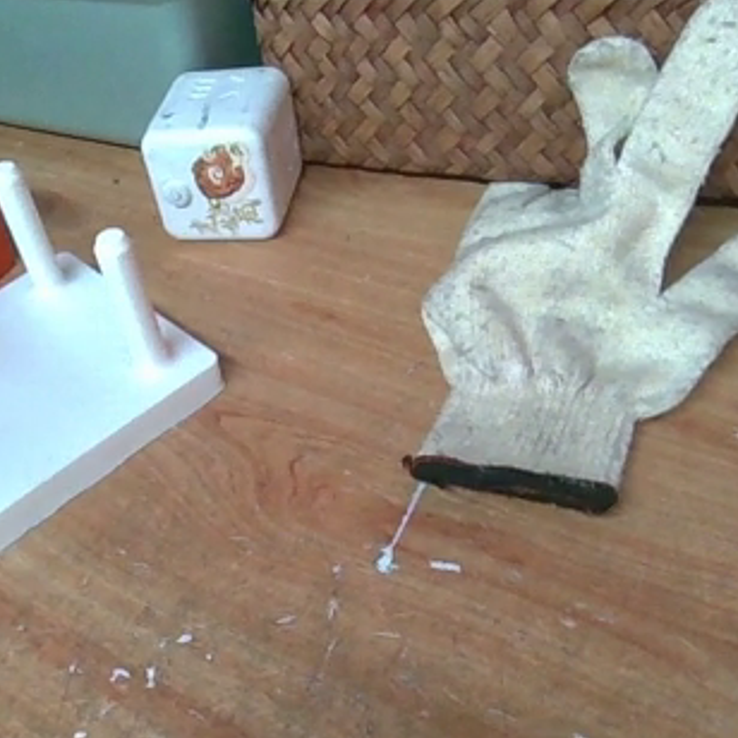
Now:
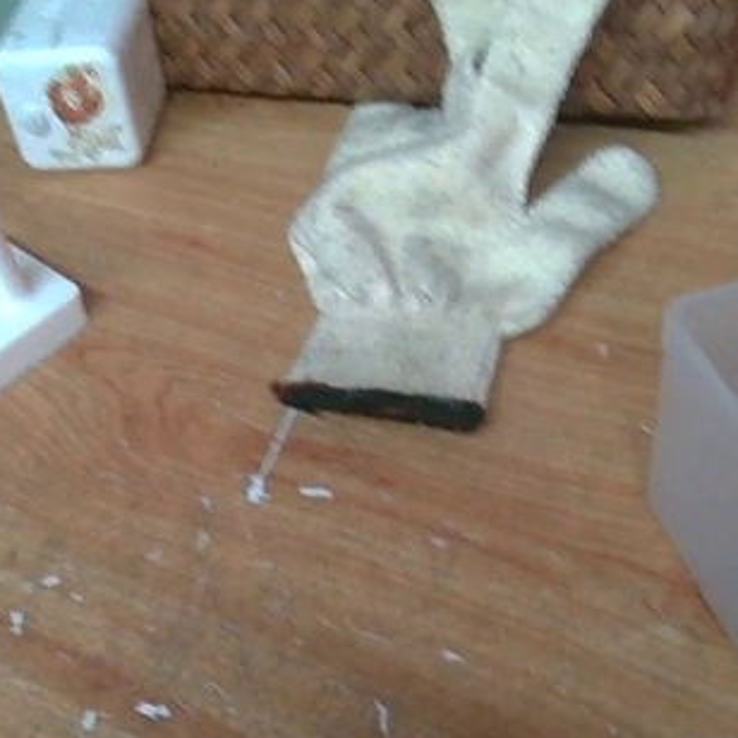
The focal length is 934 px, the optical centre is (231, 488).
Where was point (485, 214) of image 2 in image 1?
[620, 296]
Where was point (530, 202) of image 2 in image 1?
[666, 285]
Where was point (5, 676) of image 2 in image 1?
[139, 729]
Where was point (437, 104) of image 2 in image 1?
[572, 185]
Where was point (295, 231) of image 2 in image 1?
[429, 307]
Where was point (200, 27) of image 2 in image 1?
[338, 107]
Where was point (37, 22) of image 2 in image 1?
[185, 103]
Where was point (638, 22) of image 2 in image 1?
out of view
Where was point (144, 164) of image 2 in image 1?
[280, 236]
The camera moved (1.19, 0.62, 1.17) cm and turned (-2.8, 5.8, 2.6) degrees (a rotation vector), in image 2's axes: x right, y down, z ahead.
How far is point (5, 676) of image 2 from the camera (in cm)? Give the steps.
In image 1: (139, 729)
Lens distortion: small
Corrected for the turn = (139, 729) rotated by (2.8, -5.8, -2.6) degrees = (54, 690)
Shift in x = 54 - 5 = 49 px
Pixels from centre = 54 - 231 = -177 px
Depth = (focal length * move right - pixels from centre * move ahead) / shift = (934 * 1.19 - (-177) * 1.17) / 49 = (1111.46 - (-207.09)) / 49 = 1318.55 / 49 = 26.9 cm
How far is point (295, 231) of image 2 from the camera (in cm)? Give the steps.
In image 1: (429, 307)
Lens distortion: small
Corrected for the turn = (429, 307) rotated by (2.8, -5.8, -2.6) degrees = (324, 256)
Shift in x = 324 - 295 = 29 px
Pixels from centre = 324 - 231 = 93 px
Depth = (focal length * move right - pixels from centre * move ahead) / shift = (934 * 1.19 - 93 * 1.17) / 29 = (1111.46 - 108.81) / 29 = 1002.65 / 29 = 34.6 cm
